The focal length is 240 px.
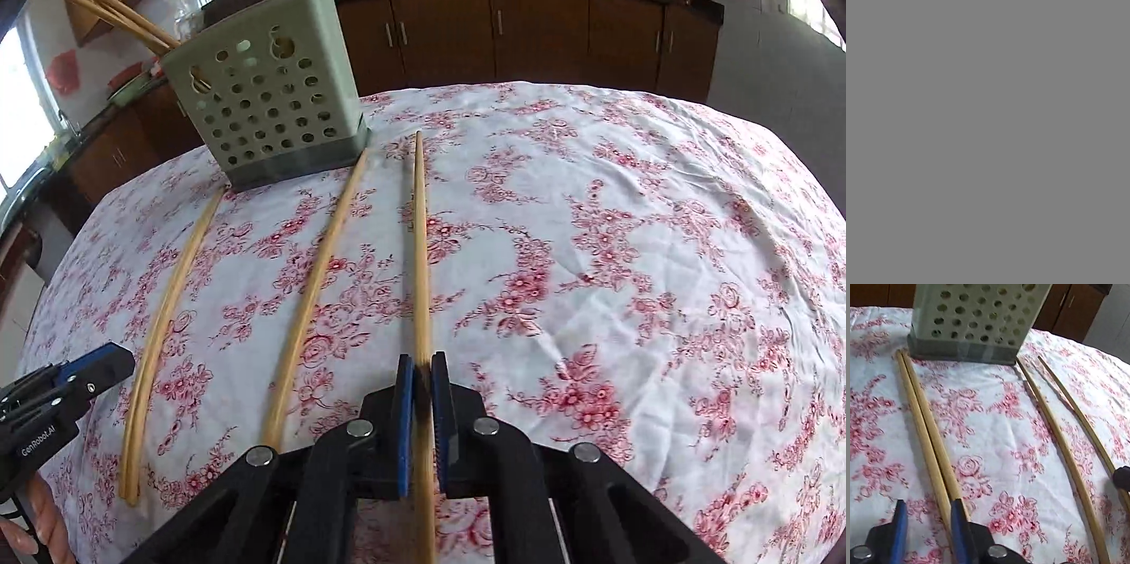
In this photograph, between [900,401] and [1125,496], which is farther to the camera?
[1125,496]

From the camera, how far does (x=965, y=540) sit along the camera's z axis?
0.085 m

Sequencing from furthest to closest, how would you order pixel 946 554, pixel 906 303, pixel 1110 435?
1. pixel 906 303
2. pixel 1110 435
3. pixel 946 554

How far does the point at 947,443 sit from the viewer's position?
17.1cm

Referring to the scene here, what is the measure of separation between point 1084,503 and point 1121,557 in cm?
6.3

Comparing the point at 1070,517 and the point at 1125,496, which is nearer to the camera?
the point at 1070,517

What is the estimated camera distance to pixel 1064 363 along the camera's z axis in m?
0.369

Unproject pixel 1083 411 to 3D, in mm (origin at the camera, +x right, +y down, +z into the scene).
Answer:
(117, -17, 281)

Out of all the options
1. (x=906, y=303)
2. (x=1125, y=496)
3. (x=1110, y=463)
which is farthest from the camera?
(x=906, y=303)

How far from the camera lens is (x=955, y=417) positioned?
0.191 metres

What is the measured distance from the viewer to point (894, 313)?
299 mm

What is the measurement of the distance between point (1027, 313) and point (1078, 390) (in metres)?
0.132

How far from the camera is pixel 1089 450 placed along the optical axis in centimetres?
23.2

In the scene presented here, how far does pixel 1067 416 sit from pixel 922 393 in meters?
0.155

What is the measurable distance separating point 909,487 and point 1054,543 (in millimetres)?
105

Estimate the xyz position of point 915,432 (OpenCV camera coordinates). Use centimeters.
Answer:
(-5.4, 0.6, 16.6)

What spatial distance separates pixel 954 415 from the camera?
0.193 metres

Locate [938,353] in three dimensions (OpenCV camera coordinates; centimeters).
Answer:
(-5.1, -7.5, 24.1)

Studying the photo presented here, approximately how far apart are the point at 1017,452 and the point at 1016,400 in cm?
6.8

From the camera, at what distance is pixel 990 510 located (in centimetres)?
14.6

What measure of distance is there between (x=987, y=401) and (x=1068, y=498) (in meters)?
0.111

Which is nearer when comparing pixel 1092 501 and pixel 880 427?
pixel 880 427

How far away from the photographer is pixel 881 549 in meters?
0.070
